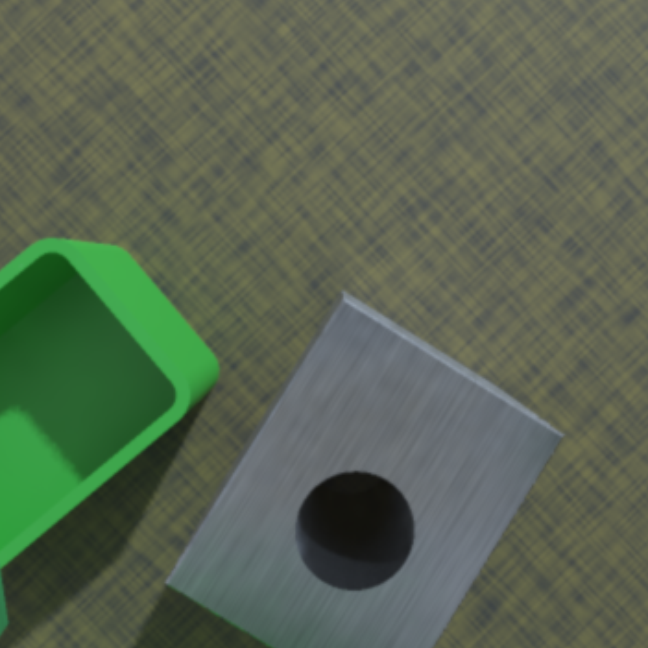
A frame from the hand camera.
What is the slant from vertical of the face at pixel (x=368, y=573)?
0°
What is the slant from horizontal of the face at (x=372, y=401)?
0°
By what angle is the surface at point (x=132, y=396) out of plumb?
90°
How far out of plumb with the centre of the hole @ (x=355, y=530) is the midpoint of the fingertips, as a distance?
0.4 centimetres
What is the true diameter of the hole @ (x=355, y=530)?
2.3 centimetres
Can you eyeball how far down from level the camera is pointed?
85°
